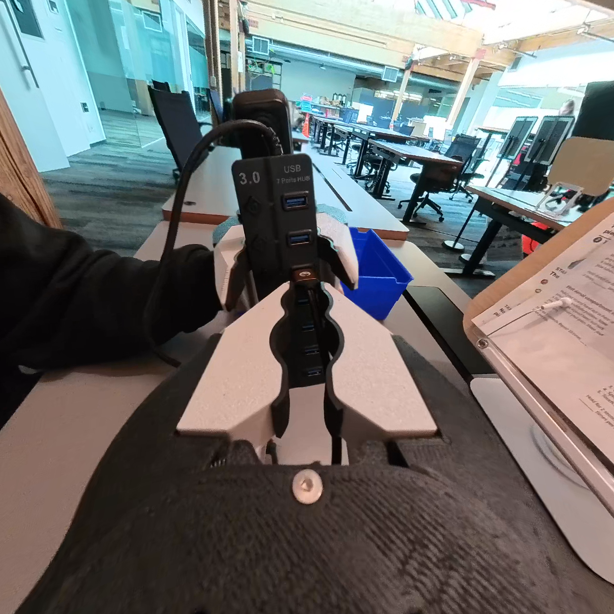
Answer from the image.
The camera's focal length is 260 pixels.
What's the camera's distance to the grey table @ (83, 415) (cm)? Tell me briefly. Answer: From where the picture was taken, the grey table @ (83, 415) is about 28.4 cm away.
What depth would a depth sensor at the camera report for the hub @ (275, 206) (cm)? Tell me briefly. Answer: The hub @ (275, 206) appears at a camera distance of 15.2 cm.
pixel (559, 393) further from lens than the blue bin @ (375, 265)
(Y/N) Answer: N
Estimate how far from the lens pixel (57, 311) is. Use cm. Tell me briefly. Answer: The distance between the lens and pixel (57, 311) is 29.5 cm.
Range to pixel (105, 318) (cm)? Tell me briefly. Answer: Pixel (105, 318) sits 30.0 cm from the camera.
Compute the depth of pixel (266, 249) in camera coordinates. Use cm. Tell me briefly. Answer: From where the picture was taken, pixel (266, 249) is about 16.3 cm away.
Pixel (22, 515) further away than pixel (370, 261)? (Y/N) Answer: N
